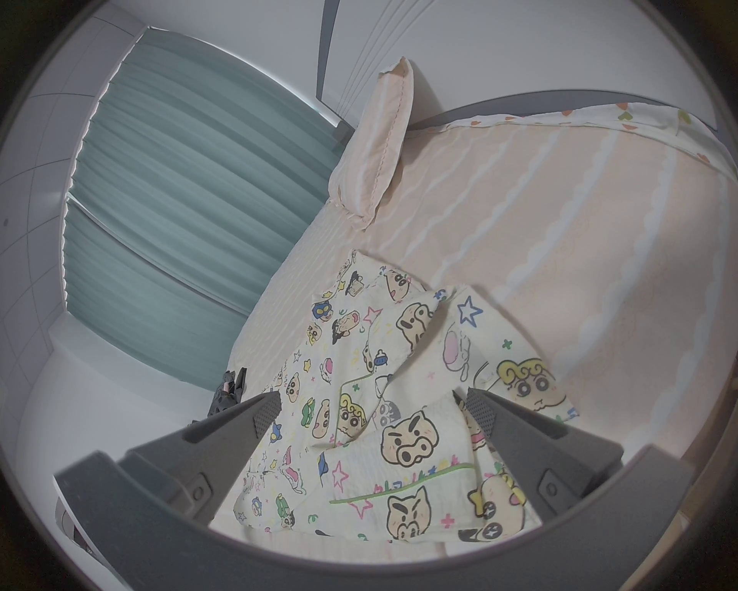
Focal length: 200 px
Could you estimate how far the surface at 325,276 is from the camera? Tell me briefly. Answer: Estimated at 47.5 centimetres.
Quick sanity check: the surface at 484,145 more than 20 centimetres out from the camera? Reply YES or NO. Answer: YES.
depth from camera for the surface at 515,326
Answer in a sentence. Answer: The camera is 13.7 centimetres from the surface at 515,326.
